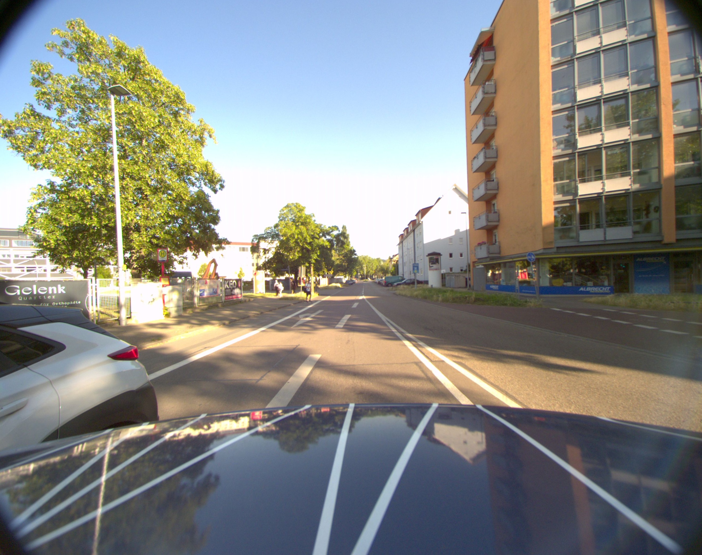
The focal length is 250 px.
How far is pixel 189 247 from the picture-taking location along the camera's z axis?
56.7 ft

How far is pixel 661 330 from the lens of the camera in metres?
7.42

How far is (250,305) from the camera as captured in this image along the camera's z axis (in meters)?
17.0

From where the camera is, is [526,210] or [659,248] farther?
[526,210]

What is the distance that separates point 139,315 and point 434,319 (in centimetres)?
1163

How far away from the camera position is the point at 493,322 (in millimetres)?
9344

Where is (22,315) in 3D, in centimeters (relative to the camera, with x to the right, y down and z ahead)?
(-926, 98, 692)

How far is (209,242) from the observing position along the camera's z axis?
1432 centimetres

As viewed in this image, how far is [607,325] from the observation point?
324 inches

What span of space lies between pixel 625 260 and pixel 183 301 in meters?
25.3

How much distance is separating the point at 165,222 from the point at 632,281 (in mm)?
27948

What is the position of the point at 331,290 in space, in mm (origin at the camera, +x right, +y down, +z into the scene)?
(-3161, 1521, 37563)

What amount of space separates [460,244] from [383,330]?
44.3 metres

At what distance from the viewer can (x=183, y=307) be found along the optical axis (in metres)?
12.6

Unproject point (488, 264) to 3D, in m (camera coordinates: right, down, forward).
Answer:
(12.21, -1.43, 22.03)

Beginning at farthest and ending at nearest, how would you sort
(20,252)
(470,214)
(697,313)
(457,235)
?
(20,252) > (457,235) > (470,214) > (697,313)

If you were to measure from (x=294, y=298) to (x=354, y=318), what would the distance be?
11854 mm

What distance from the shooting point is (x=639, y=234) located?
14.6 m

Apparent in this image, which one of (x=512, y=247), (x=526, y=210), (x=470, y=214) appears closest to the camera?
(x=526, y=210)

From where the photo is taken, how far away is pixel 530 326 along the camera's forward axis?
8.46 m

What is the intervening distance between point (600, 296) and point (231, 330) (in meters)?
20.5

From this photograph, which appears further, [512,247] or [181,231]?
[512,247]

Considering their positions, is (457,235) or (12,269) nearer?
(457,235)
